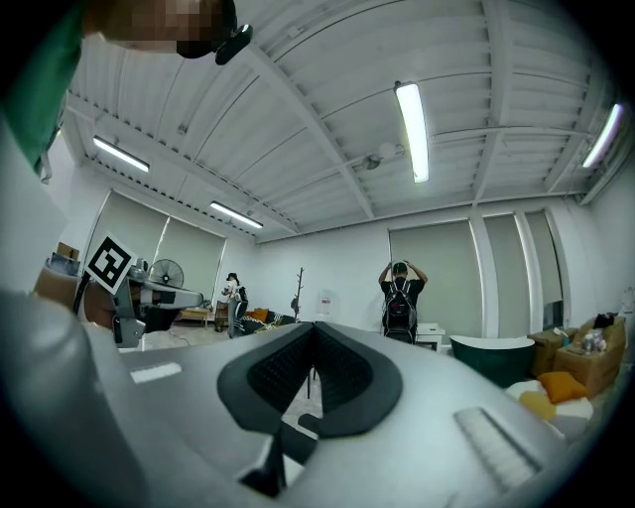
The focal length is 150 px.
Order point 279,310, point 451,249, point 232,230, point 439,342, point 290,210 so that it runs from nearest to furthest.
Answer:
point 439,342
point 451,249
point 290,210
point 279,310
point 232,230

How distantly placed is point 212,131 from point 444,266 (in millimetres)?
3916

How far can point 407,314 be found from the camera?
1.397m

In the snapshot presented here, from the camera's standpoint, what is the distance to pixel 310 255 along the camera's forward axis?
3564 mm

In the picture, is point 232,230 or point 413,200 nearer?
point 413,200

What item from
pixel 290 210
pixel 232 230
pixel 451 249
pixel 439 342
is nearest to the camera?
pixel 439 342

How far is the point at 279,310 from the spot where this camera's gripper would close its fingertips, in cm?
383.5

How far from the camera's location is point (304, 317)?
10.107ft

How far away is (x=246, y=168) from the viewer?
200.3 centimetres

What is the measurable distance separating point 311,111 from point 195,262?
4206 millimetres

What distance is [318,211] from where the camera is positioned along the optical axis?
3.076 metres

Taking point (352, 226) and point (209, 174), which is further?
point (352, 226)

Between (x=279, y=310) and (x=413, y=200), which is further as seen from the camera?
(x=279, y=310)

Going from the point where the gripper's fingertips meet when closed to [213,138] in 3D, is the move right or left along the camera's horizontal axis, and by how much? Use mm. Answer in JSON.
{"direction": "left", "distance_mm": 1265}

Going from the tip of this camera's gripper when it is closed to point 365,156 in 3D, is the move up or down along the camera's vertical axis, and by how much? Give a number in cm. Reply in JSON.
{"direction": "up", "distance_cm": 108.4}

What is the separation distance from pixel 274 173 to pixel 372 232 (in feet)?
6.978

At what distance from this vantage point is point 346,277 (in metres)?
2.892

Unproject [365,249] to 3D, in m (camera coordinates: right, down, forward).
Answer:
(1.049, 0.016, 2.864)

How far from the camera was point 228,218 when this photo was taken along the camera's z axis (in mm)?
3687

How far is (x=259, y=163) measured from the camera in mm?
1911

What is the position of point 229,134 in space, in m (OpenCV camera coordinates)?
(-1.017, -1.406, 1.438)

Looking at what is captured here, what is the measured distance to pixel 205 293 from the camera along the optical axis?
3.507 m

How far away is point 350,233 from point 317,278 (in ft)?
3.955

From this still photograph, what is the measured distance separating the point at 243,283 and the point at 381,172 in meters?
4.478

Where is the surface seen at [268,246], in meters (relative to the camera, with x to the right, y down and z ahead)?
(-1.377, -0.067, 4.565)

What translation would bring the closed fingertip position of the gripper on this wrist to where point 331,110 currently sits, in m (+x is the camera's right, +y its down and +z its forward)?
(0.201, -1.438, 1.074)

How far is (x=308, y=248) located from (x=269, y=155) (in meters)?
2.320
